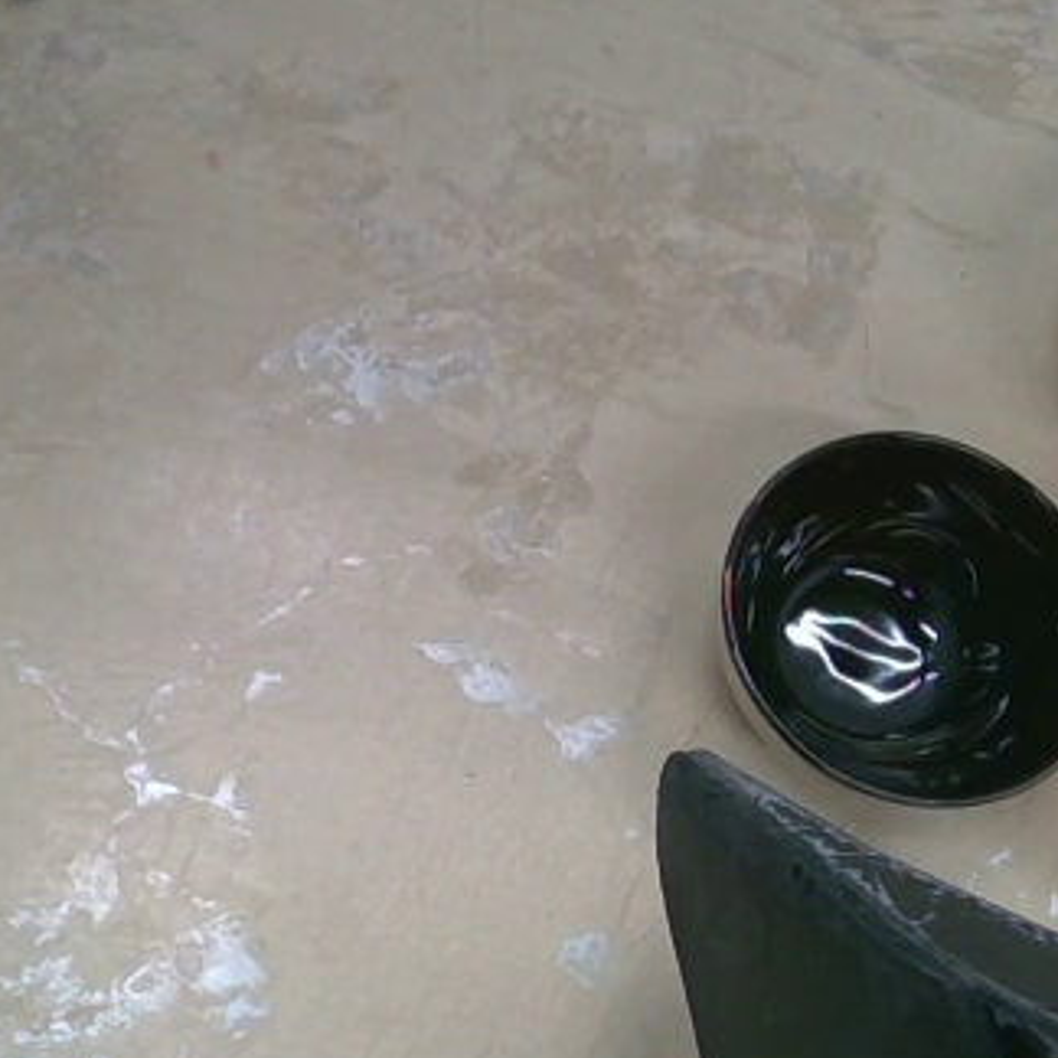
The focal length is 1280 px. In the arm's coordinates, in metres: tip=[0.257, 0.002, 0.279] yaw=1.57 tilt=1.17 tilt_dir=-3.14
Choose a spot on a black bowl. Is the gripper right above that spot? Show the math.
Black bowl: at (915, 615)
Spot straight below the gripper: (316, 930)
Offset right in the image ≈ 0.190 m
Offset up in the image ≈ 0.094 m
Image right, in the arm's axes = (cos(yaw), sin(yaw)) = (cos(1.57), sin(1.57)) = (0.001, 1.000)
Image up, in the arm's axes = (-sin(yaw), cos(yaw)) = (-1.000, 0.001)
Move = offset right × image right + offset up × image up = 0.190 × (0.001, 1.000) + 0.094 × (-1.000, 0.001) = (-0.094, 0.190) m
New position = tip + move = (0.257, 0.002) + (-0.094, 0.190) = (0.163, 0.192) m
Length of the move = √((-0.094)² + 0.190²) = 0.212 m
Lined up (within 0.02 m)? 0.212 ≥ 0.02, so no
